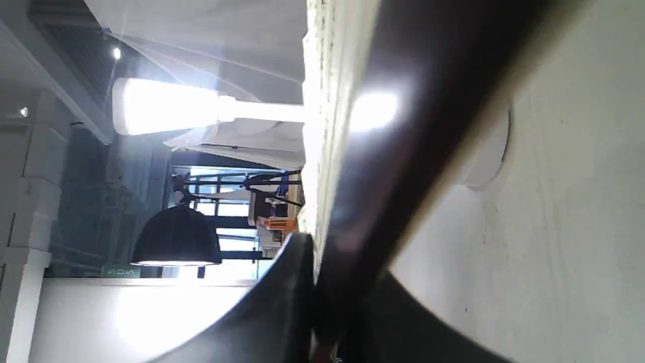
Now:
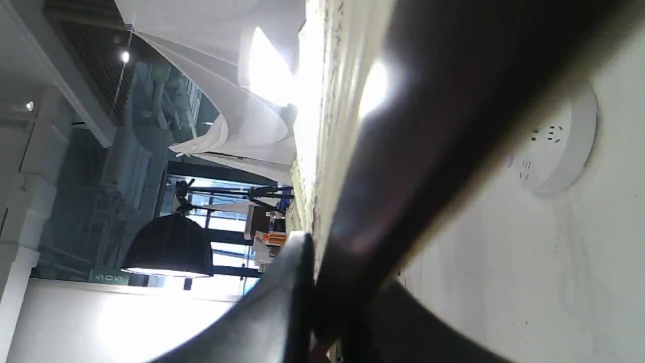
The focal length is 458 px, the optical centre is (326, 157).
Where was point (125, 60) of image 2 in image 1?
[116, 58]
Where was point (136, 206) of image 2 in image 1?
[142, 201]
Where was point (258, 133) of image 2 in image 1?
[249, 123]
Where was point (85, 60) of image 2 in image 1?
[76, 60]
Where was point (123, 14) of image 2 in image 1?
[98, 19]
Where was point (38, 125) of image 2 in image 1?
[36, 129]
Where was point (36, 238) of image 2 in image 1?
[45, 239]
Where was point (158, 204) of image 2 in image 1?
[165, 196]
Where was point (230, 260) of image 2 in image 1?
[242, 244]
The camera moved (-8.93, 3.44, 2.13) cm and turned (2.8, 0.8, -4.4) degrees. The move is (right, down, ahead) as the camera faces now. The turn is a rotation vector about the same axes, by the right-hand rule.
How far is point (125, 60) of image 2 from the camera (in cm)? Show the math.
Match in image 1: (116, 58)
Lens distortion: small
Corrected for the turn = (116, 58) rotated by (-2.8, -0.8, 4.4) degrees = (118, 65)
Shift in x = 118 - 125 = -7 px, too small to triangulate
Depth ≈ 480.5 cm
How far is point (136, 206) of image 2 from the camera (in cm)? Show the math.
Match in image 1: (142, 201)
Lens distortion: small
Corrected for the turn = (142, 201) rotated by (-2.8, -0.8, 4.4) degrees = (130, 209)
Shift in x = 130 - 136 = -6 px, too small to triangulate
Depth ≈ 554.5 cm
